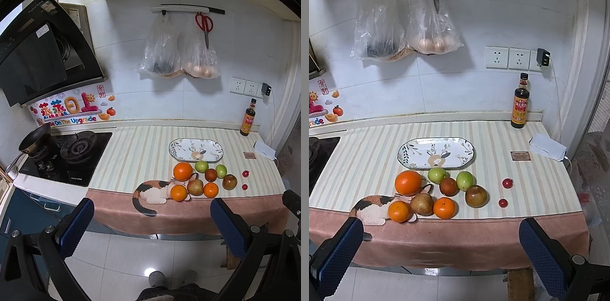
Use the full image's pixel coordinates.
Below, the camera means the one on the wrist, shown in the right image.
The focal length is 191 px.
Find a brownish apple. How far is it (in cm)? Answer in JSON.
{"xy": [475, 196], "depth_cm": 52.8}
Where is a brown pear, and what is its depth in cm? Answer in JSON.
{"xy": [422, 204], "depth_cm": 51.9}
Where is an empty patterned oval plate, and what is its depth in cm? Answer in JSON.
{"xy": [436, 152], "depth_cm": 71.9}
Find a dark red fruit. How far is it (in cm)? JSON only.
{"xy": [449, 186], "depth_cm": 56.5}
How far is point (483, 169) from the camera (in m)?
0.655
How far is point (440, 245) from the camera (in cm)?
48.7
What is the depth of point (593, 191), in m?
0.577
